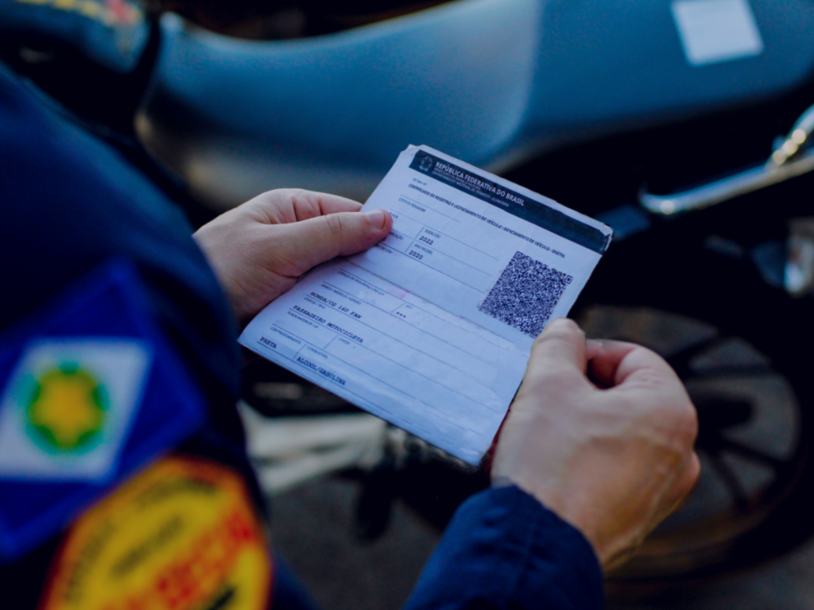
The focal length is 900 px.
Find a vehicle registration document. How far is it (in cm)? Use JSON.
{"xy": [436, 303], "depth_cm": 38.3}
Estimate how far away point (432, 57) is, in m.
0.49
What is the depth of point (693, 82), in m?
0.45
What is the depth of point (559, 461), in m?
0.32
